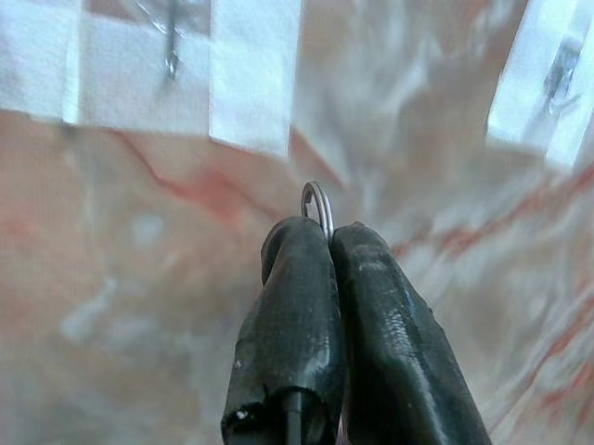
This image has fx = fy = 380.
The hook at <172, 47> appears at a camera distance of 12.7 centimetres.
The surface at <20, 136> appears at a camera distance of 11.9 centimetres.
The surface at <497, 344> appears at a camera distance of 30.7 centimetres.
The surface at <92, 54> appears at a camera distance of 11.9 centimetres.
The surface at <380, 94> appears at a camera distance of 17.1 centimetres.
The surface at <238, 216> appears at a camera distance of 16.5 centimetres.
